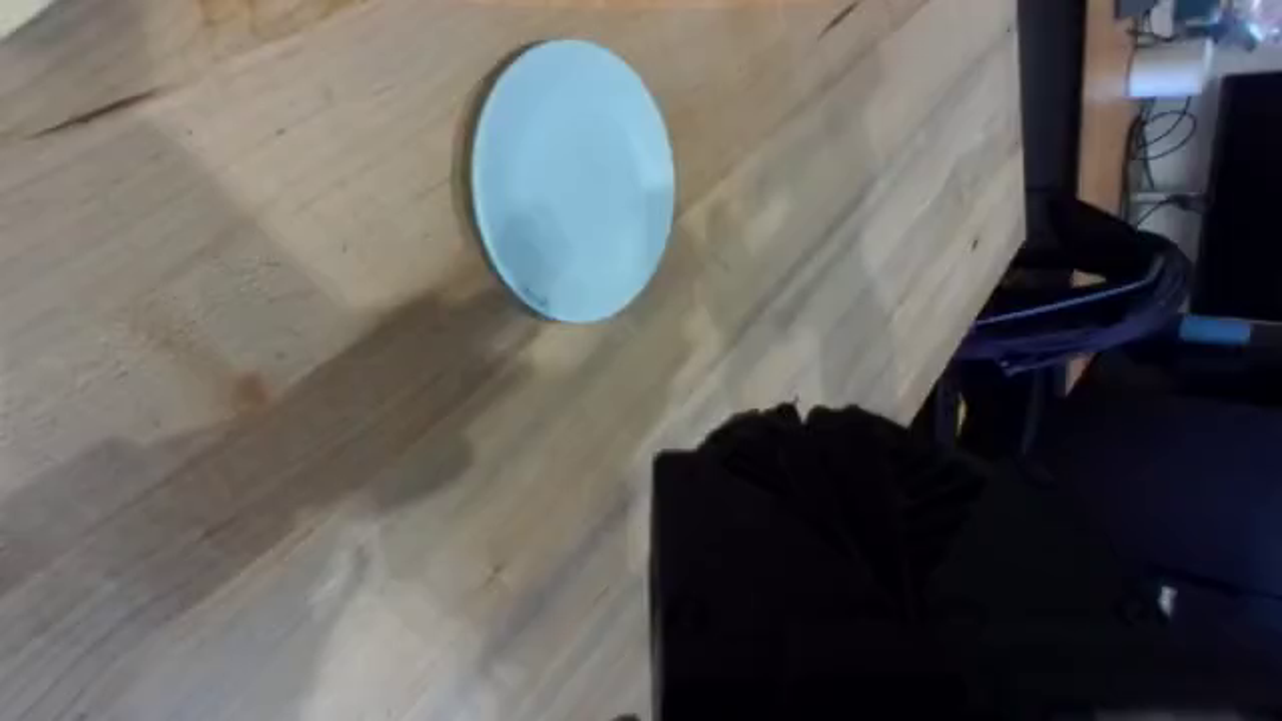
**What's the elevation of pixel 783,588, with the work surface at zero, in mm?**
roughly 186 millimeters

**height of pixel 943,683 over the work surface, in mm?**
roughly 212 millimeters

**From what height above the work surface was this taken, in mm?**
roughly 235 millimeters

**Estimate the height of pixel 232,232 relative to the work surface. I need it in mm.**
roughly 0 millimeters

